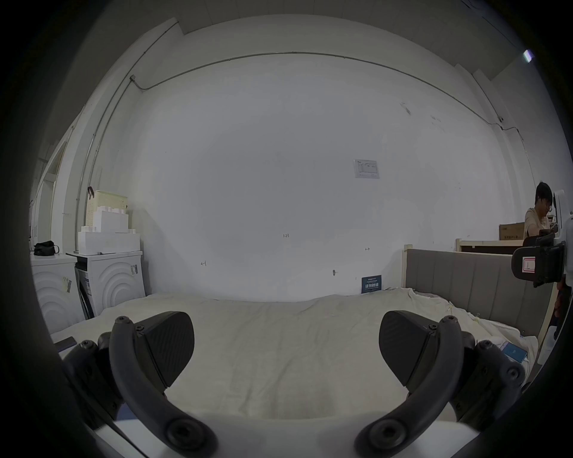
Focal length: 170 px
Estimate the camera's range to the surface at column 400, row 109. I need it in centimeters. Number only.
126.7

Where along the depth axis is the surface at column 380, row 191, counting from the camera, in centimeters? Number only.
121.8

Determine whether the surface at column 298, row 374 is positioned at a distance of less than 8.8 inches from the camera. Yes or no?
no

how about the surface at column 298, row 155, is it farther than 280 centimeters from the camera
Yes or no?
no

